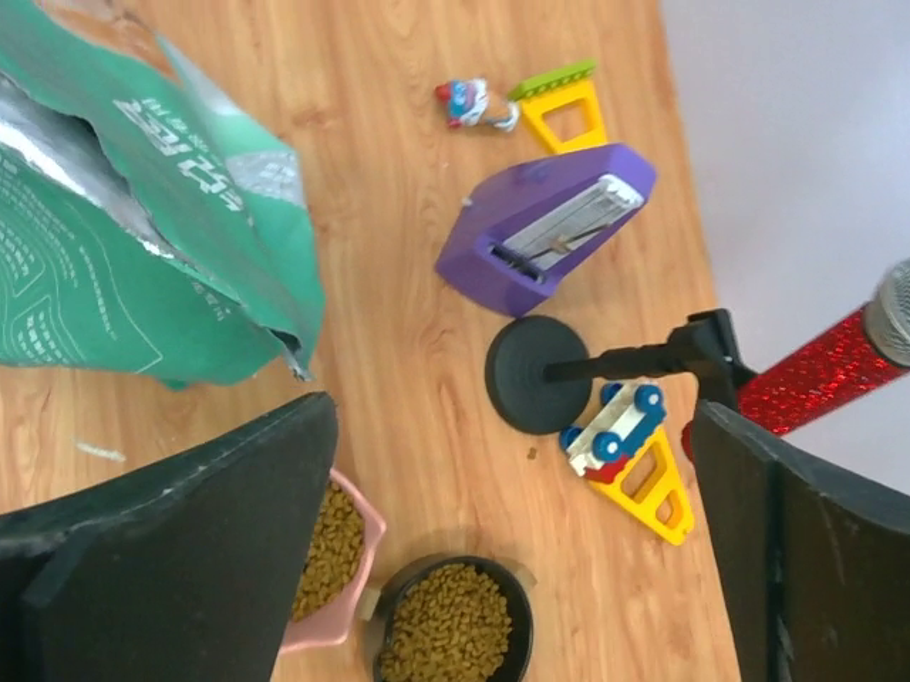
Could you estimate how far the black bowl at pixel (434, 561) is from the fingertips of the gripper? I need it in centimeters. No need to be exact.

35 centimetres.

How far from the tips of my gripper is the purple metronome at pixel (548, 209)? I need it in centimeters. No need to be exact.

31 centimetres.

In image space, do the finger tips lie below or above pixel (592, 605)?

Above.

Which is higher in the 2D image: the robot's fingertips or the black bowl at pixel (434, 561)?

The robot's fingertips.

